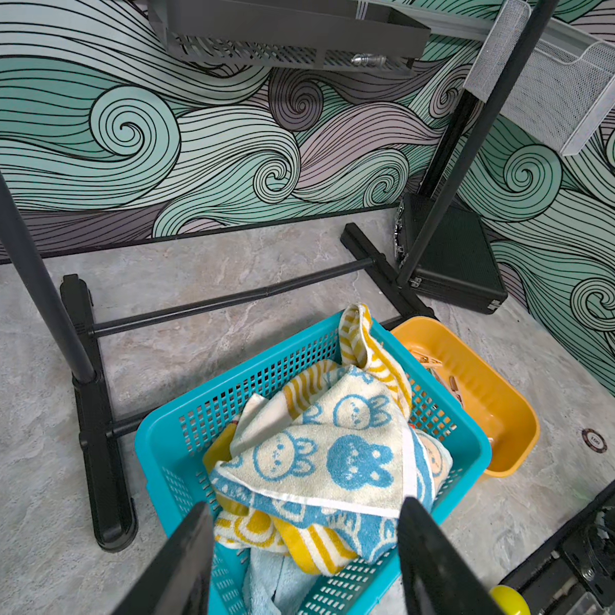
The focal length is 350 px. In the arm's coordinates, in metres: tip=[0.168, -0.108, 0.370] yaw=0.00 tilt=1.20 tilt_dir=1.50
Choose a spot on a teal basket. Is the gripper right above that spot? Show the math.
Teal basket: at (180, 430)
Going straight down, the gripper lands at: (245, 606)
Gap right in the picture ≈ -0.094 m
Gap up in the picture ≈ 0.146 m
Picture right, in the arm's axes = (cos(yaw), sin(yaw)) = (cos(0.00), sin(0.00)) = (1.000, 0.000)
Picture up, in the arm's axes = (-sin(yaw), cos(yaw)) = (0.000, 1.000)
Move = gap right * picture right + gap up * picture up = -0.094 * (1.000, 0.000) + 0.146 * (0.000, 1.000) = (-0.094, 0.146) m
New position = tip + move = (0.168, -0.108) + (-0.094, 0.146) = (0.074, 0.038) m
Distance to move = sqrt((-0.094)^2 + 0.146^2) = 0.174 m
Lined up (within 0.02 m)? 0.174 >= 0.02, so no
